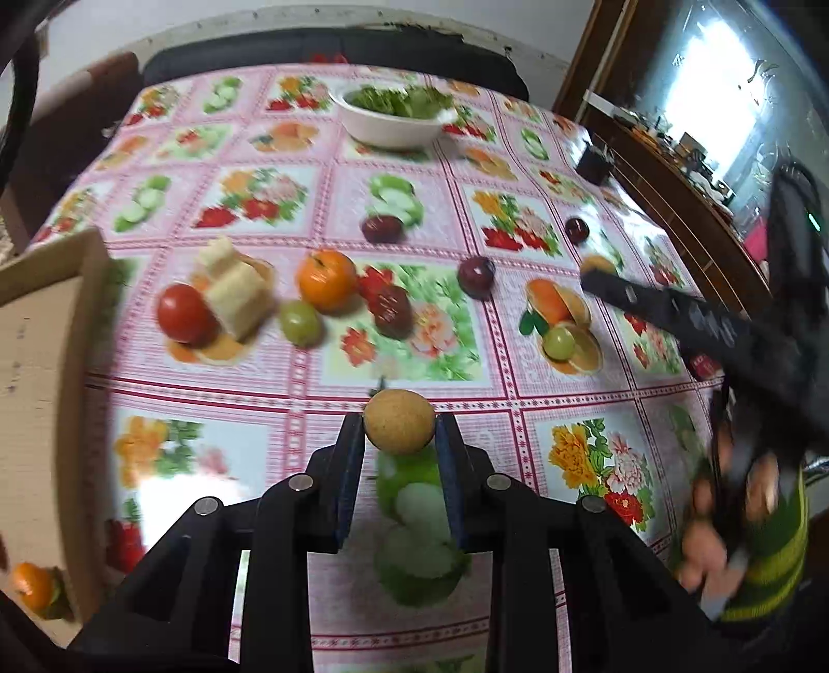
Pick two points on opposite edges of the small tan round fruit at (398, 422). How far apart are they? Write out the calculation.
Real size ~ 2.6 cm
Edge pixels: (390, 455), (407, 390)
Size in the image = sqrt((407 - 390)**2 + (455 - 390)**2) = 67 px
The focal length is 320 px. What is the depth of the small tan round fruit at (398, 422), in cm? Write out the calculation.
Distance = focal length * real size / size in the image = 320 * 2.6 / 67 = 12.4 cm
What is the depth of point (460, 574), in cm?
12.1
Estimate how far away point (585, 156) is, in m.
0.40
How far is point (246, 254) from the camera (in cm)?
20.4
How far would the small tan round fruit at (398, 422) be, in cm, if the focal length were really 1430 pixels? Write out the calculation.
Distance = focal length * real size / size in the image = 1430 * 2.6 / 67 = 55.5 cm
